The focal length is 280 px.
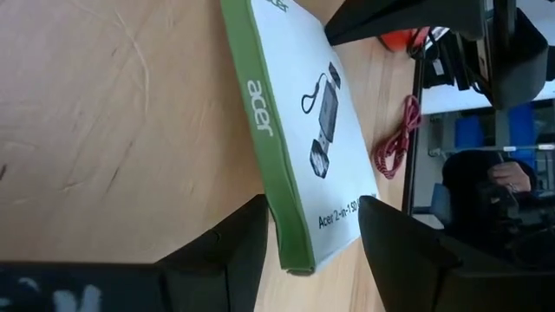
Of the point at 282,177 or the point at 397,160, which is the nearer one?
the point at 282,177

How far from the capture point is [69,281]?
36mm

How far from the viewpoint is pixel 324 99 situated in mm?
139

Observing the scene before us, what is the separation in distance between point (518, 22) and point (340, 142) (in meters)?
0.131

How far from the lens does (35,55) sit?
2.90 inches

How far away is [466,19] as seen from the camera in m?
0.144

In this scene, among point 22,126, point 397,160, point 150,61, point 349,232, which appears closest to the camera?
point 22,126

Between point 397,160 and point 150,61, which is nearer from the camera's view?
point 150,61

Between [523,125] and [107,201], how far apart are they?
14.290 ft

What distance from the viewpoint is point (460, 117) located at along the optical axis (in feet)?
11.688

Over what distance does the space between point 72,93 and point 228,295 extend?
0.233 feet

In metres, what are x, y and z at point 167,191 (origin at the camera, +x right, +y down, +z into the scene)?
(-0.040, 0.012, 0.100)

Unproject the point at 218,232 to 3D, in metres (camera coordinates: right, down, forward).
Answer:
(-0.016, 0.019, 0.073)

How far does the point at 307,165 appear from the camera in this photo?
10.9cm

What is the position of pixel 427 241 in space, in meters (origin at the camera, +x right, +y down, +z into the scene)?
(0.036, 0.020, 0.068)

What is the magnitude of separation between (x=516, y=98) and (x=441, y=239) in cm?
15.8

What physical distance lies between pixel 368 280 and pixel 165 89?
8.32 inches

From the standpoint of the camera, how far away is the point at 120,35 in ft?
0.294

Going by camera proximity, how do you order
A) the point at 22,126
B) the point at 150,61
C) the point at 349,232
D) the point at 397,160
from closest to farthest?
the point at 22,126 → the point at 150,61 → the point at 349,232 → the point at 397,160

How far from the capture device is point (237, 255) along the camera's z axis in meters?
0.066

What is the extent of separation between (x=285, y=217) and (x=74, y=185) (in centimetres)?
6.6

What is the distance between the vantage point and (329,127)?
13.5 centimetres

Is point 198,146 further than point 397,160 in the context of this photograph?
No
